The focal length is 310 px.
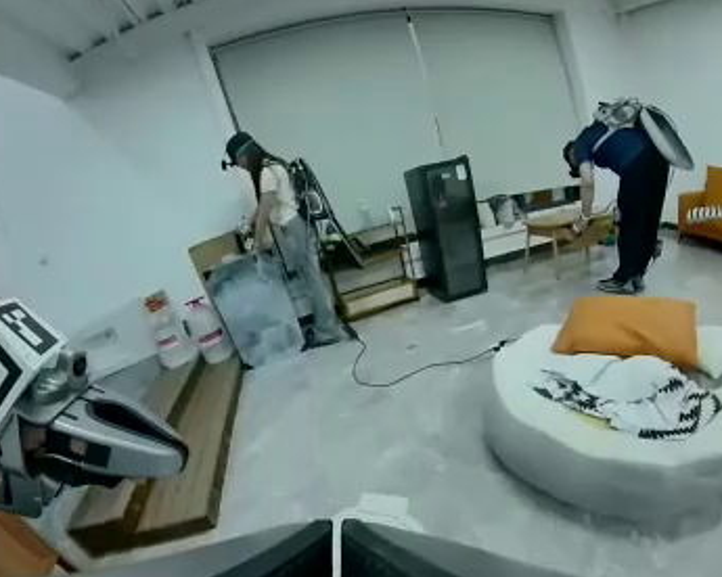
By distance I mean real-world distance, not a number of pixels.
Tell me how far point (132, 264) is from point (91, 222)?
1.757ft

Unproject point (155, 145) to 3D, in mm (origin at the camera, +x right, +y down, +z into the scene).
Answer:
(-1620, -1255, 2328)

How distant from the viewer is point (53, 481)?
0.503 ft

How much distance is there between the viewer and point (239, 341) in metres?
2.223

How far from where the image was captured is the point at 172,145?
2.363m

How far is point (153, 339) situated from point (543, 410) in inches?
111.35

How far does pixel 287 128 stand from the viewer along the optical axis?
268.2cm

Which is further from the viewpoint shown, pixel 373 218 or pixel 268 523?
pixel 373 218

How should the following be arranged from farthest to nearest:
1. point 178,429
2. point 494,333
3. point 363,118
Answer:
1. point 363,118
2. point 494,333
3. point 178,429

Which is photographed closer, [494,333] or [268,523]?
[268,523]

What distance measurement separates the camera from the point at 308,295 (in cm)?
224.5

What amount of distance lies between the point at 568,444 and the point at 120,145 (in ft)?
11.122

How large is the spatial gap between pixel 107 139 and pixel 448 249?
9.532ft

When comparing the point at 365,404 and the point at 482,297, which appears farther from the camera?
the point at 482,297

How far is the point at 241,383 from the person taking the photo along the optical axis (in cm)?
208.5

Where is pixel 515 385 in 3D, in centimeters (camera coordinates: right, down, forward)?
(54.4, 31.5, 100.9)

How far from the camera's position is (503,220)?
3.095 metres

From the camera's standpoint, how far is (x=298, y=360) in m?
2.202

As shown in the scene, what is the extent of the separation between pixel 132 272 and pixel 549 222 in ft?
11.550

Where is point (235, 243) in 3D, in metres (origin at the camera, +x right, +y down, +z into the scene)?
(-1.023, -0.400, 2.566)

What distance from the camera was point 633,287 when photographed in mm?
1933

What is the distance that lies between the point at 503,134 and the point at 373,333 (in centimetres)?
247.6

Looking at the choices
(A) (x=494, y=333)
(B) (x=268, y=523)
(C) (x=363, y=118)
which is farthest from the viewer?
(C) (x=363, y=118)
